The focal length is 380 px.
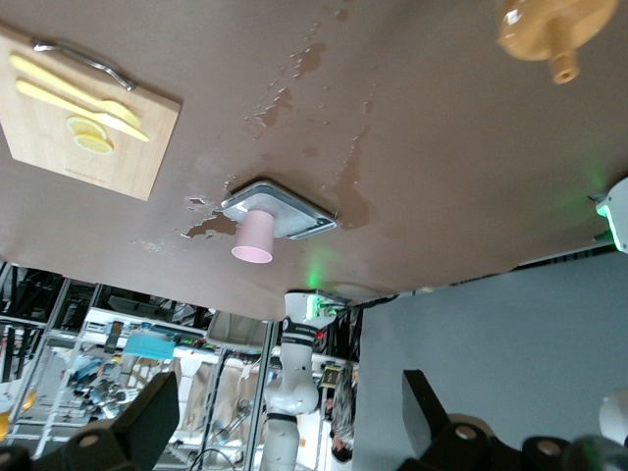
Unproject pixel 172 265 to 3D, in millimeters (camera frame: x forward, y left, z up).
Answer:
(1275, 485, -95)

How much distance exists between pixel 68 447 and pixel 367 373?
2236mm

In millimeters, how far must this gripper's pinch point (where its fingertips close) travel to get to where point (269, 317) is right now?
1795

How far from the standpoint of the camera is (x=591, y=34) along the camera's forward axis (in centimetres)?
20.5

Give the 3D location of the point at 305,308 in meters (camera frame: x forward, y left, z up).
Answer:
(1.328, 0.037, -0.250)

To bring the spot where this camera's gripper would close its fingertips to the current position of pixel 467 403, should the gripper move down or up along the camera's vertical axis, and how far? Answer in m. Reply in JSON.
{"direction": "down", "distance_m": 0.640}

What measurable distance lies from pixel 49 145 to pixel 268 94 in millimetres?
416

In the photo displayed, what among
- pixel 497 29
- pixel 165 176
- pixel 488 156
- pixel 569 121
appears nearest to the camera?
pixel 497 29

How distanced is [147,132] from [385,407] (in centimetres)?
185.6

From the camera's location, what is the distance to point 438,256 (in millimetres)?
937

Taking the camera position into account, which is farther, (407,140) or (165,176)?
(165,176)

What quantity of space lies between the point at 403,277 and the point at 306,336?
417mm

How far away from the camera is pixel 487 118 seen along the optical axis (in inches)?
19.38

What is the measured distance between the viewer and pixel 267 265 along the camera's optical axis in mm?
1150

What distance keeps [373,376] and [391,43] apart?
6.544ft

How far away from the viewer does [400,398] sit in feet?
6.24

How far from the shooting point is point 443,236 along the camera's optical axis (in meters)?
0.83

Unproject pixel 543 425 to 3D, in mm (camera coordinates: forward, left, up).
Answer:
(1311, -791, -657)

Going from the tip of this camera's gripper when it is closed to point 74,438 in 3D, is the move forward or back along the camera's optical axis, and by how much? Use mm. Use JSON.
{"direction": "back", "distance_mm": 61}

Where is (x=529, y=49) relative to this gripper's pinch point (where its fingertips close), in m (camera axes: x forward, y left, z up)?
(0.054, -0.134, 0.168)

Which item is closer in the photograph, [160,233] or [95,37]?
[95,37]

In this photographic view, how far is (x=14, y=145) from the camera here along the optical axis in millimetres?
654

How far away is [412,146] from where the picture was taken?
562 millimetres

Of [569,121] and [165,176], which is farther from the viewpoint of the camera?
[165,176]

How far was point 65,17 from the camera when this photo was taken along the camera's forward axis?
42.6 centimetres

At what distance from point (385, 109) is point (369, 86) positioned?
0.04 m

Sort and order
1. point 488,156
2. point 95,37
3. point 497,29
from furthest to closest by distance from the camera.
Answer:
point 488,156 > point 95,37 > point 497,29
